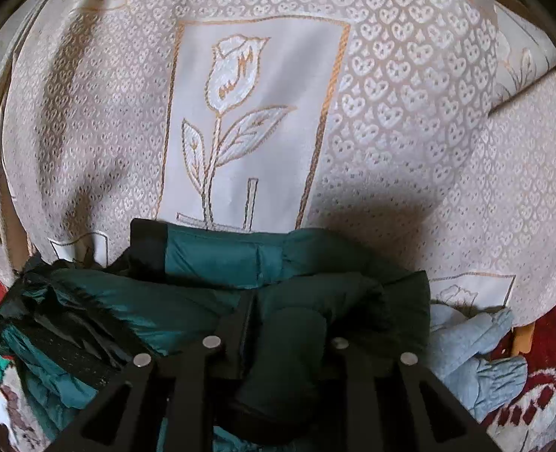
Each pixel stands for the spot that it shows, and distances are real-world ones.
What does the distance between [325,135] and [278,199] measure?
0.047 m

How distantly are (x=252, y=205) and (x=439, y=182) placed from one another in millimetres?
114

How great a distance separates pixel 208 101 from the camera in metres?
0.125

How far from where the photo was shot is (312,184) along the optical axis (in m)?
0.126

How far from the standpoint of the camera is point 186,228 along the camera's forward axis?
0.477ft

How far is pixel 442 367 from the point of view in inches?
4.05

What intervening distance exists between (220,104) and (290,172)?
0.061m

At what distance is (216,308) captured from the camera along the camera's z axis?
121 mm

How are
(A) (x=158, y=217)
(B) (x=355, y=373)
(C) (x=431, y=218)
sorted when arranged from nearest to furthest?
(B) (x=355, y=373) → (C) (x=431, y=218) → (A) (x=158, y=217)

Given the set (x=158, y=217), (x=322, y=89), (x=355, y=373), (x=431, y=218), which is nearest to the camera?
(x=355, y=373)

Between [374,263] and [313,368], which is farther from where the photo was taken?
[374,263]

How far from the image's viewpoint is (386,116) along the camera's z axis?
93mm

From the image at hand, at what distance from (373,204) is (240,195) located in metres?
0.079

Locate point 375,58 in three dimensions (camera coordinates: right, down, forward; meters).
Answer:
(0.048, -0.083, 0.082)

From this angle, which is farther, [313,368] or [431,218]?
[431,218]

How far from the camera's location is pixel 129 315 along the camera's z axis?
0.374 ft

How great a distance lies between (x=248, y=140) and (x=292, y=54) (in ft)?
0.188

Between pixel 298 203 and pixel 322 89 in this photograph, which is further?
pixel 298 203

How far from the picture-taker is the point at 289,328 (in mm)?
79

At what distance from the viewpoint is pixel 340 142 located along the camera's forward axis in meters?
0.110

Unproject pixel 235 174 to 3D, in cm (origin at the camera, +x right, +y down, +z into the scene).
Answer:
(-2.6, -3.1, 13.6)

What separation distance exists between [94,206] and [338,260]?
0.212 m

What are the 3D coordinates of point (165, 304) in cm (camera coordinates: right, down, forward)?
(-6.6, 4.6, 11.8)
